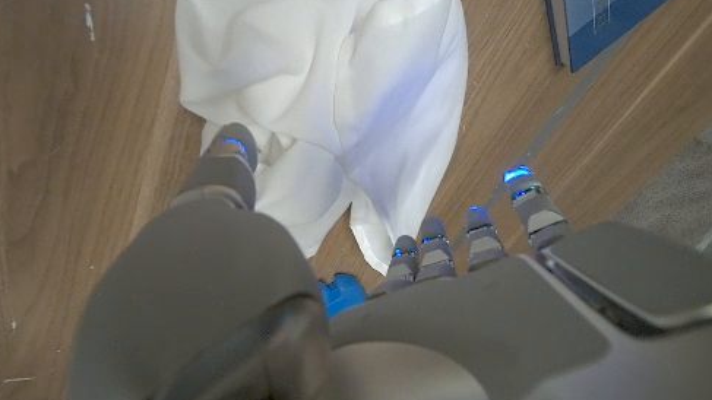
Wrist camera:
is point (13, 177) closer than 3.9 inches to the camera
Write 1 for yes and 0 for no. 0
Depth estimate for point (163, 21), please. 7.7 inches
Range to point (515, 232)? 18.1 inches
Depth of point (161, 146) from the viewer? 9.3 inches
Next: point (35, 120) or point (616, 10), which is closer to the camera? point (35, 120)
